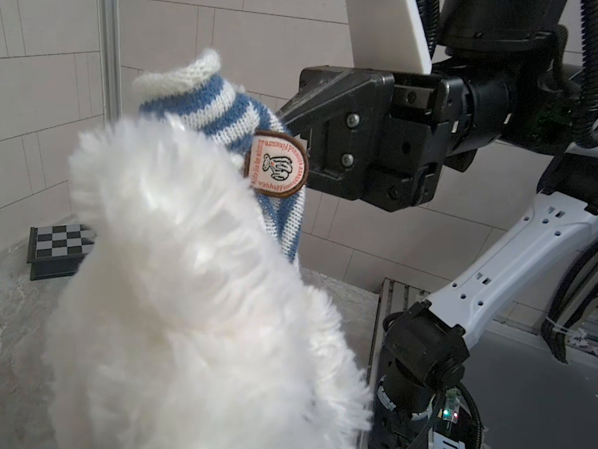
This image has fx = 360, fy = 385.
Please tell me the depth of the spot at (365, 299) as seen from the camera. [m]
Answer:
approx. 0.777 metres
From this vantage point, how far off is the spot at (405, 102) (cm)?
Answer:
approx. 22.7 centimetres
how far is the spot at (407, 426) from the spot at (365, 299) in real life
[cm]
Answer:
approx. 28.4 centimetres
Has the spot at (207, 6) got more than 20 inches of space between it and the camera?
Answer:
yes
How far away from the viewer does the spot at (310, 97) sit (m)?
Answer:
approx. 0.219 metres
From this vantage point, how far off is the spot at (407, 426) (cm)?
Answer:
approx. 51.5 centimetres
